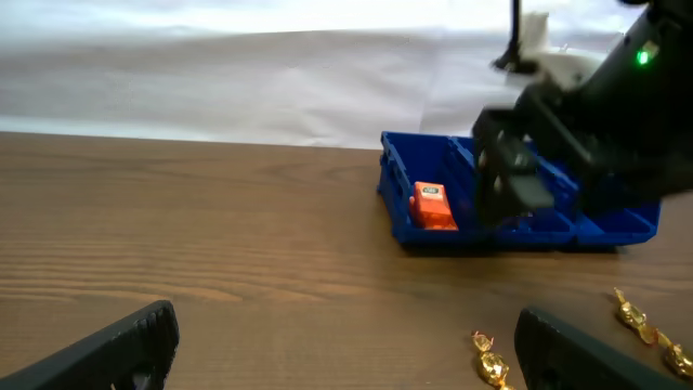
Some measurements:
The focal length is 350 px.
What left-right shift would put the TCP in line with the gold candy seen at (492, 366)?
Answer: Approximately 110mm right.
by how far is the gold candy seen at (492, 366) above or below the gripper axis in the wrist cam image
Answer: Nudge it 161mm down.
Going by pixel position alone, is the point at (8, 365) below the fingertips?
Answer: Yes.
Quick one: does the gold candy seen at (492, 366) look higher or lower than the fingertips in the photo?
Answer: In the photo, the gold candy seen at (492, 366) appears lower than the fingertips.
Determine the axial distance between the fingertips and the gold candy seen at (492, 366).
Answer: Something like 117mm.
